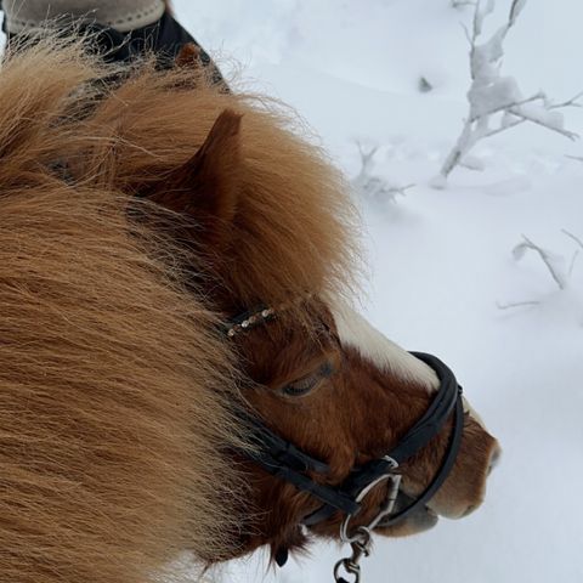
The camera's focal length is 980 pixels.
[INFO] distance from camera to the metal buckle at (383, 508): 893 millimetres
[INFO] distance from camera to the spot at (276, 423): 779 millimetres
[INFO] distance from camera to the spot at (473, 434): 907 millimetres
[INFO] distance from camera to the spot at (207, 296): 716 millimetres
